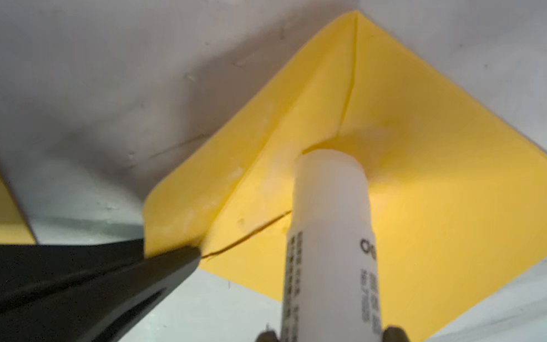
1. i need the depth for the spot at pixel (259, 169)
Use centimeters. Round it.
approx. 12 cm
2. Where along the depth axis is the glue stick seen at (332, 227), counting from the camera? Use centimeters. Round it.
approx. 10 cm
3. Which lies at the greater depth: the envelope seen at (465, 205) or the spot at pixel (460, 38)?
the envelope seen at (465, 205)
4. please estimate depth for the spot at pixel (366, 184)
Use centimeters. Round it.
approx. 11 cm
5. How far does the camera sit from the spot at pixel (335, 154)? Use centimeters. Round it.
approx. 11 cm
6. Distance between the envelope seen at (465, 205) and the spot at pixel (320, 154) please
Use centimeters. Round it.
approx. 5 cm
